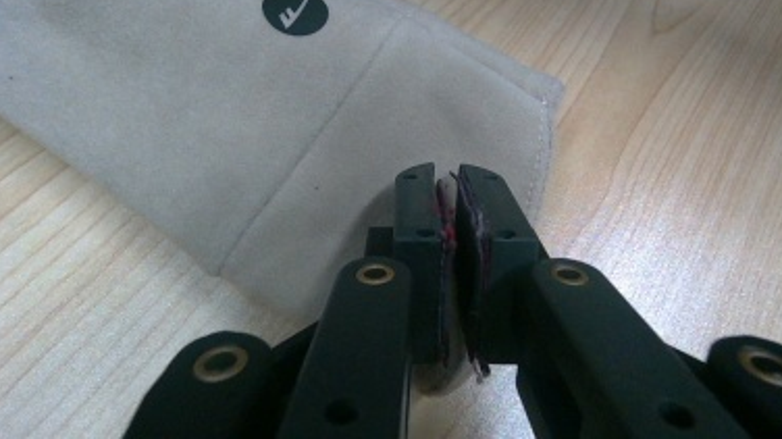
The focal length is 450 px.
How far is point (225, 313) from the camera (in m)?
0.11
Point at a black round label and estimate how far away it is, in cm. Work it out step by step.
Position in the image: (294, 7)
Endpoints: (265, 11), (327, 11)
Apparent span = 327 - 265 = 62 px
Real span ≈ 1.8 cm
Distance from the camera = focal length · real span / apparent span = 450 · 1.8 / 62 = 13.1 cm
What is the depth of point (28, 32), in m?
0.11
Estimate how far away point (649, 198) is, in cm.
12.7
